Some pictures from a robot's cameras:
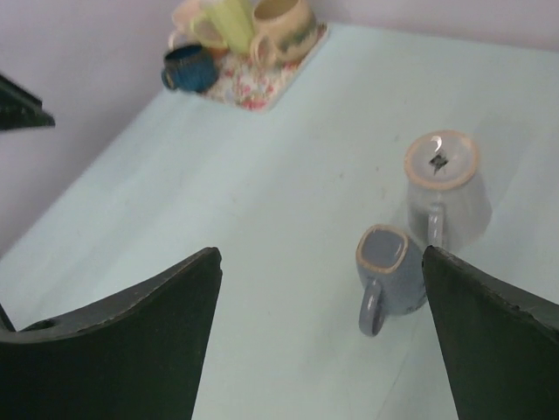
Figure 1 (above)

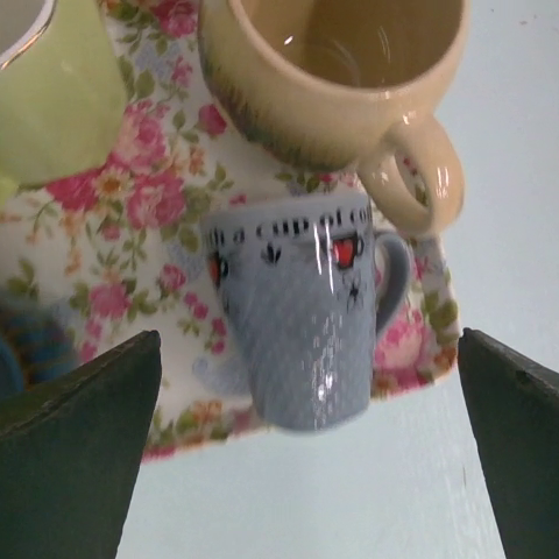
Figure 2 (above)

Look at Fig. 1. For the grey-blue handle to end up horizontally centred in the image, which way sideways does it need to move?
left
